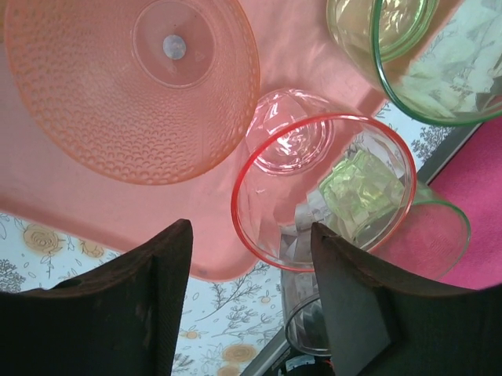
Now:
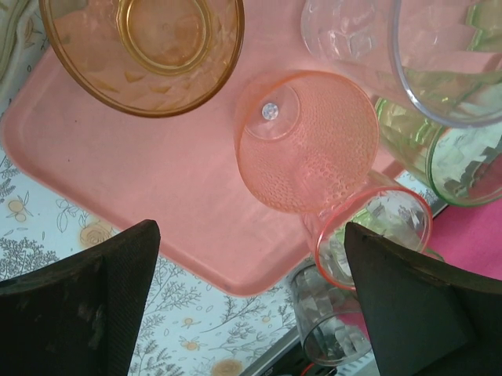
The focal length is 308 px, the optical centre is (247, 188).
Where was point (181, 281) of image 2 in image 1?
hidden
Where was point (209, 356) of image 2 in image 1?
[214, 342]
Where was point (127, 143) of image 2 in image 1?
[21, 129]
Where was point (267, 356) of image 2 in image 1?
[282, 337]
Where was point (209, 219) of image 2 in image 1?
[154, 200]
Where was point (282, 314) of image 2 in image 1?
hidden
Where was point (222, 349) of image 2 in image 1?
[226, 335]
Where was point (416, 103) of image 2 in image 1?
moved
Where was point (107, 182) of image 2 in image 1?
[22, 178]
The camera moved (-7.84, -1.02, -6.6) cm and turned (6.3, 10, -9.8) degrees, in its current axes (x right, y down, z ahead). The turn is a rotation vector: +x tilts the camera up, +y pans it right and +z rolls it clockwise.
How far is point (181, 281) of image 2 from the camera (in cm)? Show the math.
Match in image 1: hidden, so can't triangulate
Depth ≈ 31.5 cm
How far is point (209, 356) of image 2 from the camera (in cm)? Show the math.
Match in image 1: (214, 342)
Lens distortion: small
Without the rotation = (214, 342) rotated by (-6.3, -10, 9.8) degrees = (122, 381)
Shift in x = 122 − 209 = -87 px
Pixels from centre = 122 − 247 = -125 px
Depth = (focal length × move right − pixels from centre × move ahead) ÷ shift = (308 × (-7.84) − (-125) × (-6.6)) ÷ (-87) = (-2414.72 − 825) ÷ (-87) = -3239.72 ÷ (-87) = 37.2 cm
